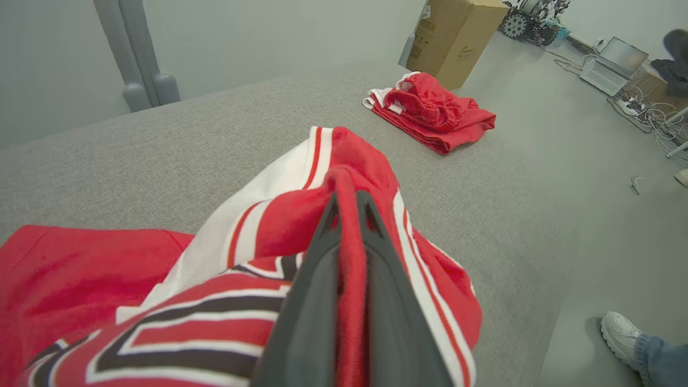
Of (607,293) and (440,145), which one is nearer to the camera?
(440,145)

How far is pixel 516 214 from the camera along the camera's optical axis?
300 millimetres

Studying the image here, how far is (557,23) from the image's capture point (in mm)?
1914

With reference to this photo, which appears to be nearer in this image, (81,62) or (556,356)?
(81,62)

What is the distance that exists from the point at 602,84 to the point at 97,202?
8.670ft

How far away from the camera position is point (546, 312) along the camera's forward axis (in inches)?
9.47

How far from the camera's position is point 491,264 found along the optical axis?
24.5 centimetres

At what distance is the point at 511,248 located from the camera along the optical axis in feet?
0.88

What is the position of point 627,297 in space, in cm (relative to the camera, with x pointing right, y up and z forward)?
(81.1, -31.8, 69.5)

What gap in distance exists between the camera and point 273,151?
0.25 m

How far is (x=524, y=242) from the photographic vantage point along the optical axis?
0.28 m

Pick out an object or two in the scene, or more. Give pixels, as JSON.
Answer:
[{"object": "cardboard box", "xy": [453, 35]}]

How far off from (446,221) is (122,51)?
61.5 centimetres

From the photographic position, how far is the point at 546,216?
0.32 metres

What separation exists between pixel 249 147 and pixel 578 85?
2.45m

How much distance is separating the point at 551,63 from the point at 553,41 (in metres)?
0.27

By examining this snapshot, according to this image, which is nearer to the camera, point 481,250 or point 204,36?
point 481,250

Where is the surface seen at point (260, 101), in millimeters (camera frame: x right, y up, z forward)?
(-93, 96, 293)
